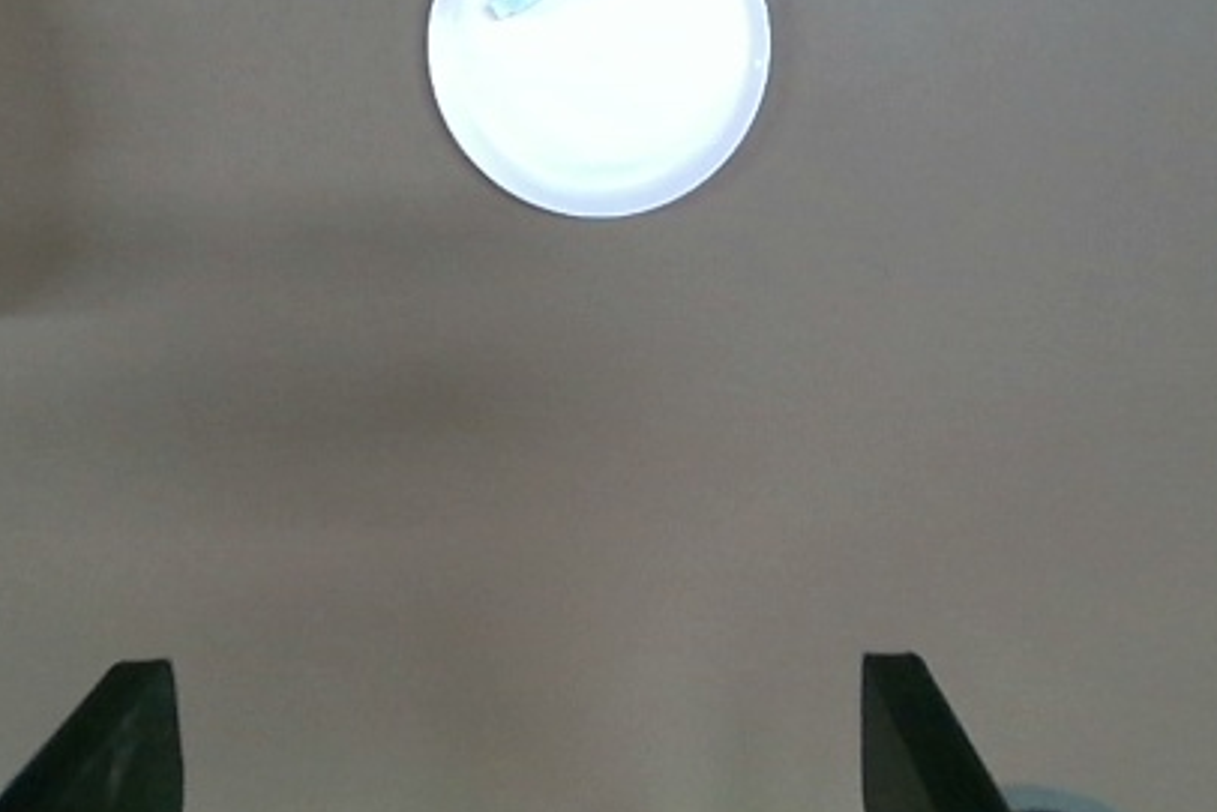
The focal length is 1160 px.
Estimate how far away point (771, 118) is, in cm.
65.2
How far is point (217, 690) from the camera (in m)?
0.715
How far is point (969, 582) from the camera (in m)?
0.703
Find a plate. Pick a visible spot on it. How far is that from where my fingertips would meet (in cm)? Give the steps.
Where the fingertips would meet: pixel (521, 678), depth ~ 16.4 cm
Plate: pixel (601, 100), depth ~ 64.6 cm
Ahead = object depth - fingertip depth = 64.6 - 16.4 = 48.2 cm
Right of the fingertips ~ 1.3 cm
Down from the fingertips ~ -14.7 cm
Distance = sqrt(ahead**2 + right**2 + down**2) = sqrt(48.2**2 + 1.3**2 + (-14.7)**2) = 50.4 cm
